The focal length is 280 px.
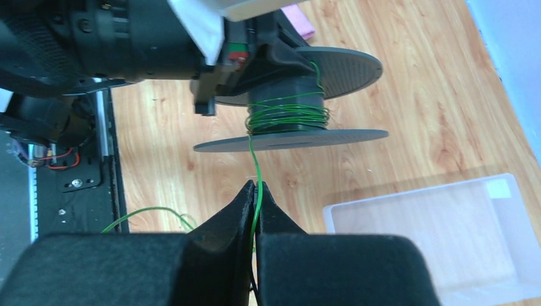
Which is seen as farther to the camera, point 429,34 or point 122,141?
point 429,34

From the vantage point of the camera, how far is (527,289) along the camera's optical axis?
1.302 feet

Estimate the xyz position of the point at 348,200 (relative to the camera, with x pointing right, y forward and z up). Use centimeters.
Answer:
(13.3, 45.7, -8.2)

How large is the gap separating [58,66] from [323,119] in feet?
0.678

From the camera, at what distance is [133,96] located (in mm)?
489

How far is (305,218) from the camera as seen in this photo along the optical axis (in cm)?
44.9

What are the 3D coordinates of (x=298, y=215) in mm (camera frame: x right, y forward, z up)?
(50, 450, -106)

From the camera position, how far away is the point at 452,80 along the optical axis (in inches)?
19.97

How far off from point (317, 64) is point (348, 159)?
0.277 meters

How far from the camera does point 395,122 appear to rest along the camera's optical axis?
0.488 meters

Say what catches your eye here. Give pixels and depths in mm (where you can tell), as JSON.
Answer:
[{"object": "black spool", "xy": [319, 137], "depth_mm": 212}, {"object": "thin green wire cable", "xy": [253, 153]}]

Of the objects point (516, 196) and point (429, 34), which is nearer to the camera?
point (516, 196)

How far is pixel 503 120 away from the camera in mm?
493

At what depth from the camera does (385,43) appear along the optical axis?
52.1cm

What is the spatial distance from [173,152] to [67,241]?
18.00 inches

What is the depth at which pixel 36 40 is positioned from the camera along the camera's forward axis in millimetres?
119

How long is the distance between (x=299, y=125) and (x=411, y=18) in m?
0.451
